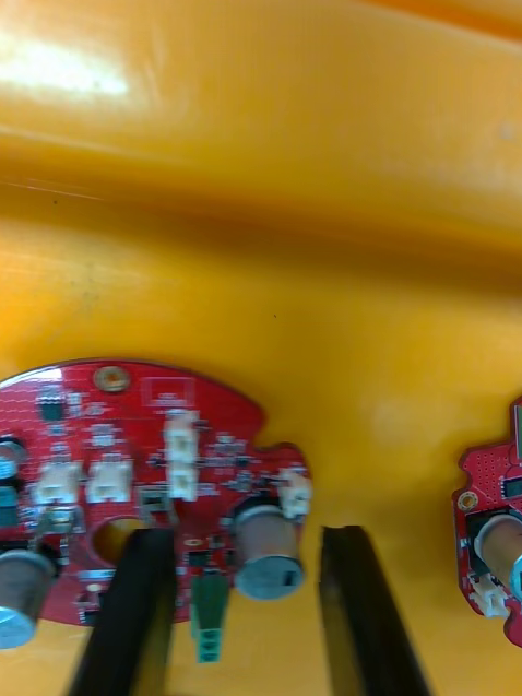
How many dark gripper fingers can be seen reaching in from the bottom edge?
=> Two dark gripper fingers reach in from the bottom edge.
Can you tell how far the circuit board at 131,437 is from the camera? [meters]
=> Around 0.102 meters
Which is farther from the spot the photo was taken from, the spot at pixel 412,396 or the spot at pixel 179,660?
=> The spot at pixel 179,660
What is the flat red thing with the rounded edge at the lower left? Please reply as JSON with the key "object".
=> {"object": "circuit board"}
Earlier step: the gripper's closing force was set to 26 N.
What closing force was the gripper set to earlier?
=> The gripper's closing force was set to 26 N.
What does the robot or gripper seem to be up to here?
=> Picking up or sorting electronic parts
